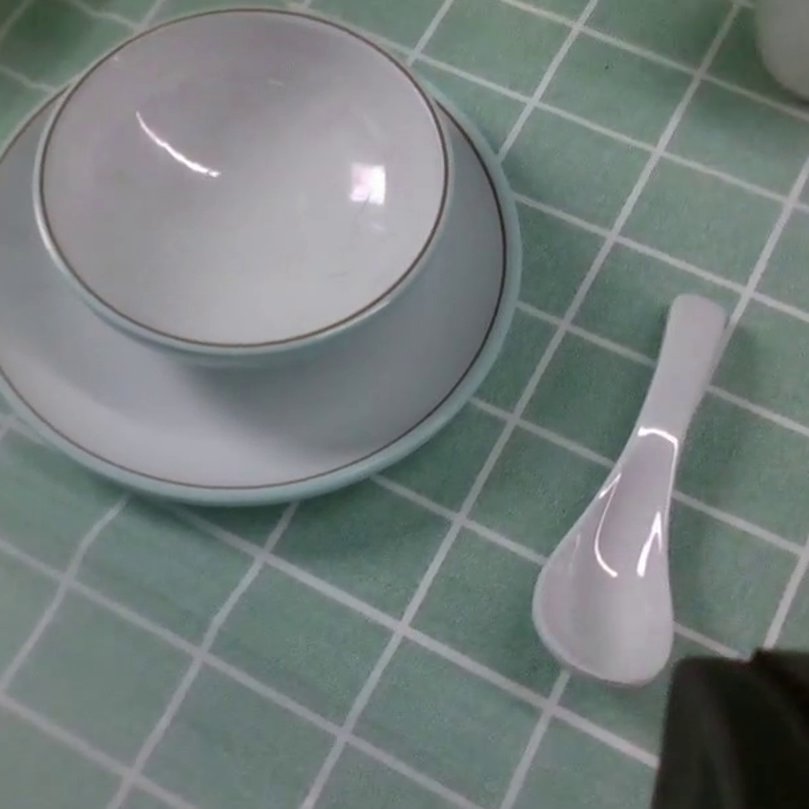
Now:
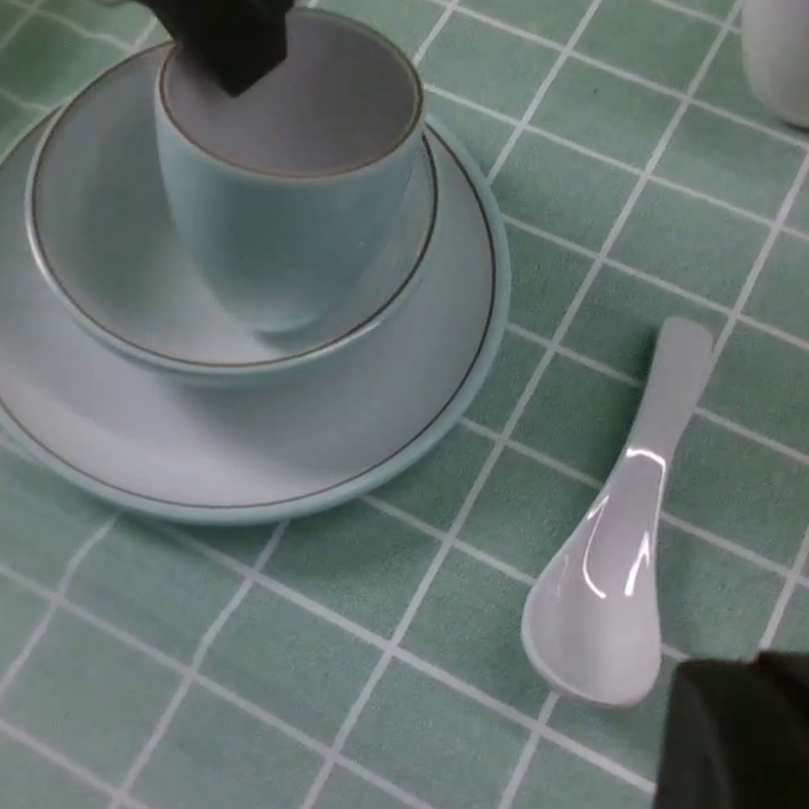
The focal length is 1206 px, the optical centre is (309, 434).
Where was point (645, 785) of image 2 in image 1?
[653, 766]
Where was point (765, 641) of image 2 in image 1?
[778, 621]
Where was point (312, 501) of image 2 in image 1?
[322, 482]
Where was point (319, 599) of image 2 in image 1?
[329, 579]
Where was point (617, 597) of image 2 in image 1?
[629, 576]
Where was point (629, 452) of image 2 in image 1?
[641, 431]
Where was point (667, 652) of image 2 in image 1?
[679, 630]
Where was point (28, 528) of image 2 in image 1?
[38, 510]
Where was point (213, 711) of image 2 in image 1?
[224, 691]
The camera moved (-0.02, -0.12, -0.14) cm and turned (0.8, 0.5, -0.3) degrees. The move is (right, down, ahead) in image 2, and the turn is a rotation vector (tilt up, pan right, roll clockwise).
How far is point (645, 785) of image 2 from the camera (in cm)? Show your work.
Match in image 1: (653, 766)
Lens distortion: small
With the camera's turn undone = (653, 766) rotated by (-0.8, -0.5, 0.3) degrees = (641, 785)
Parallax in x = 641 - 645 = -4 px, too small to triangulate
Depth by eye ≈ 34.5 cm
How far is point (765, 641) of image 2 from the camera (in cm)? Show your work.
Match in image 1: (778, 621)
Lens distortion: small
With the camera's turn undone = (778, 621) rotated by (-0.8, -0.5, 0.3) degrees = (766, 640)
Parallax in x = 766 - 765 = 1 px, too small to triangulate
Depth by eye ≈ 36.2 cm
